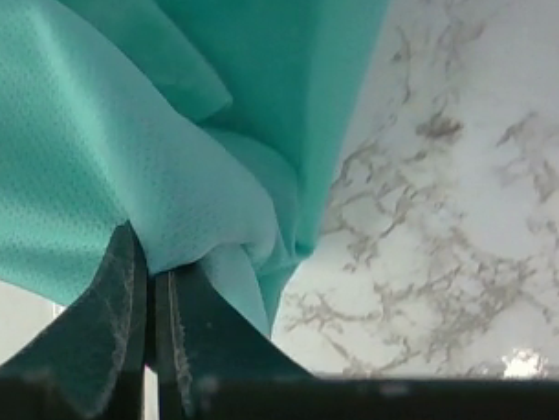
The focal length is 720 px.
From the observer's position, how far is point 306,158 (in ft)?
0.79

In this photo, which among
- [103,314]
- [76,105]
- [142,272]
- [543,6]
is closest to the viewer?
[103,314]

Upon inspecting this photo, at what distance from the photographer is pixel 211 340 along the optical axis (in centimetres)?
8.9

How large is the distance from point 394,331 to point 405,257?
0.03m

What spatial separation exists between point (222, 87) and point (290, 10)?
3.3cm

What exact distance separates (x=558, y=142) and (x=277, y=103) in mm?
82

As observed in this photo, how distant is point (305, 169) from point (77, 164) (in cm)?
11.0

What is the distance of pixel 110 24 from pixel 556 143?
0.460 ft

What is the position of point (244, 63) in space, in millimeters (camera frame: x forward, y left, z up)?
(228, 11, 47)

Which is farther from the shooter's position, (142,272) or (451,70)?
(451,70)

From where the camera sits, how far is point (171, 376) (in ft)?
0.25

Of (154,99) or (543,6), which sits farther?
(543,6)

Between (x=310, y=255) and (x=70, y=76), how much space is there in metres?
0.15

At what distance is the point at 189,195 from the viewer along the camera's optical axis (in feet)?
0.44

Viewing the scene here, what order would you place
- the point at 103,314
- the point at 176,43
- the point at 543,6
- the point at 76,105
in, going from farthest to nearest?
the point at 176,43 > the point at 543,6 > the point at 76,105 > the point at 103,314

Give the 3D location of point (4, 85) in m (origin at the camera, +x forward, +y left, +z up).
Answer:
(0.141, 0.057, 0.026)

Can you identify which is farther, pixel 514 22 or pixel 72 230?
pixel 514 22

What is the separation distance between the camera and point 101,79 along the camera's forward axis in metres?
0.14

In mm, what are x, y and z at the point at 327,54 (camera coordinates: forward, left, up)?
(221, -14, 48)

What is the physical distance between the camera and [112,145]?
5.26 inches

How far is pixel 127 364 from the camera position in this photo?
81 mm

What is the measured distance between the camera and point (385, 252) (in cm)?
26.0

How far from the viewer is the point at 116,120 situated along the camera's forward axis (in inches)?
5.23
